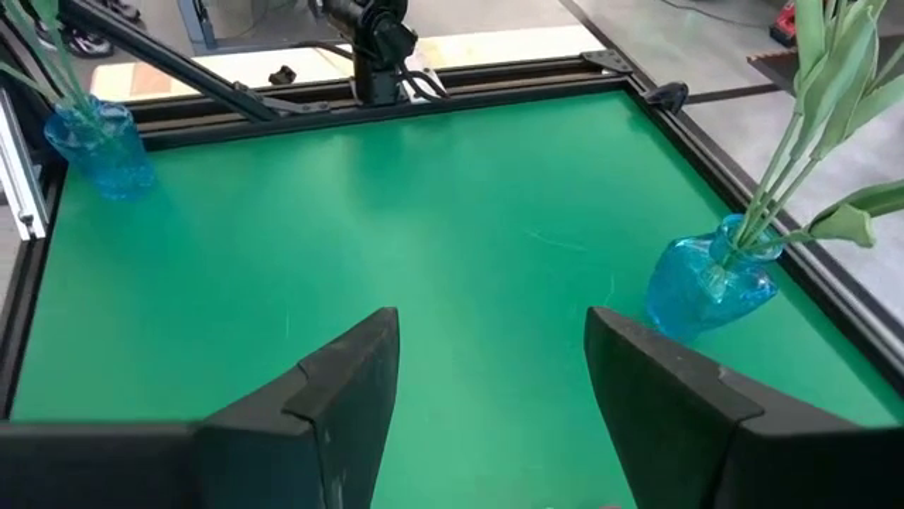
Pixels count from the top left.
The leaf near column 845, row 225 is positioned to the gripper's right.
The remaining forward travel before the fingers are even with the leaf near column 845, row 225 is 12 centimeters.
